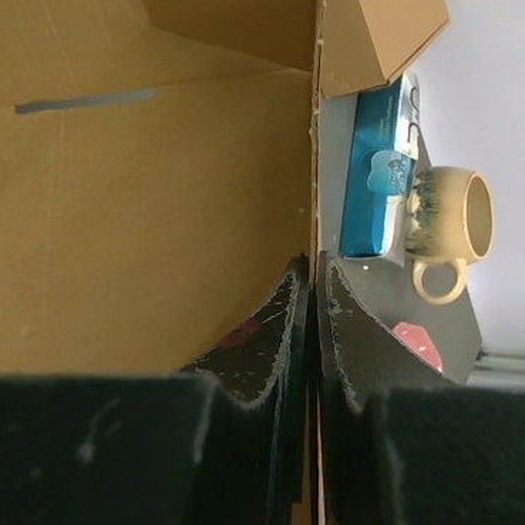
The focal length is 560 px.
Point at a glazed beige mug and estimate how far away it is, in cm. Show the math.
Position in the image: (450, 205)
Edges: (449, 167), (449, 302)
Apparent size = 302 - 167 = 135 px
Actual size ≈ 12.9 cm
Depth = focal length · actual size / apparent size = 560 · 12.9 / 135 = 53.5 cm
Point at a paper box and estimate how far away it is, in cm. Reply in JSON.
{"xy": [98, 238], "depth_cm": 18.9}
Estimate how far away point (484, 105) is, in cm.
64.4
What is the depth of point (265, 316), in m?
0.100
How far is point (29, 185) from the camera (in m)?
0.195
